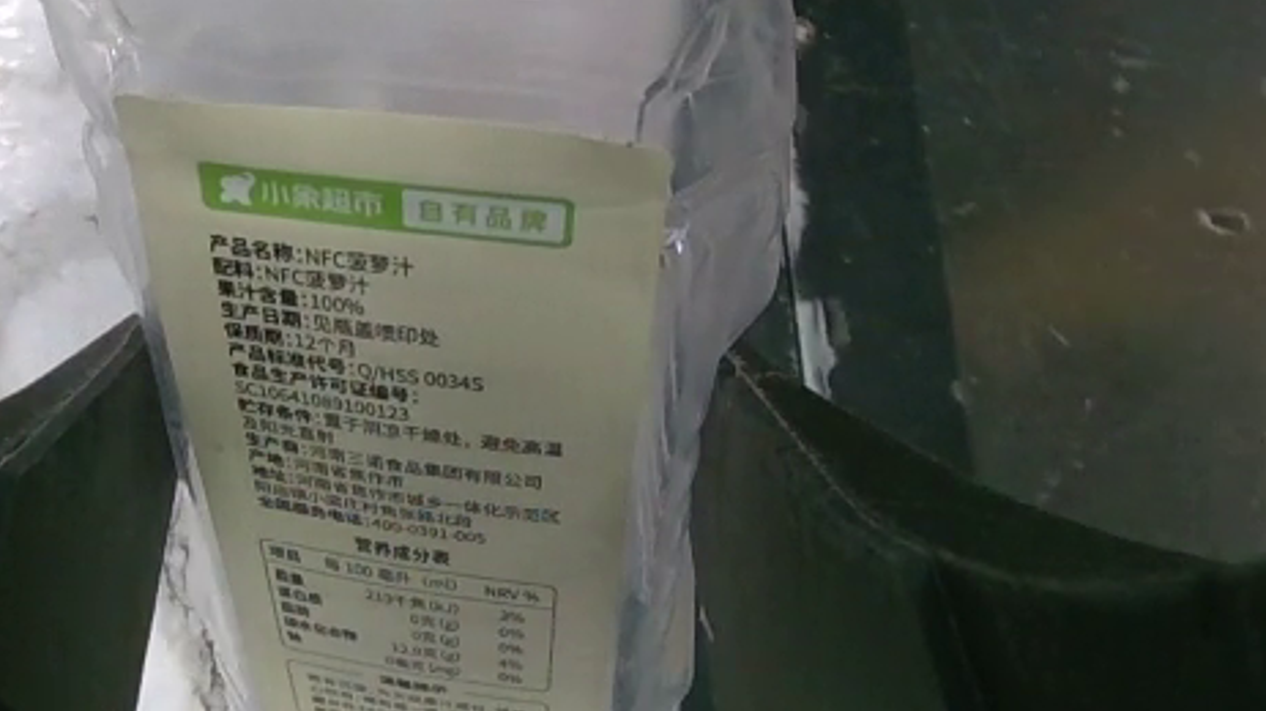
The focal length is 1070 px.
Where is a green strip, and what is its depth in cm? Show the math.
Pixel: (313, 198)
Endpoints: (201, 187), (574, 226)
Span in the image = √((574 - 201)² + (226 - 187)²) = 375 px
Physical span ≈ 3.5 cm
Distance from the camera = focal length × physical span / span in the image = 1070 × 3.5 / 375 = 10.0 cm
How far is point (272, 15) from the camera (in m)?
0.09
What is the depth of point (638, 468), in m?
0.12
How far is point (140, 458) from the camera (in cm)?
12.0
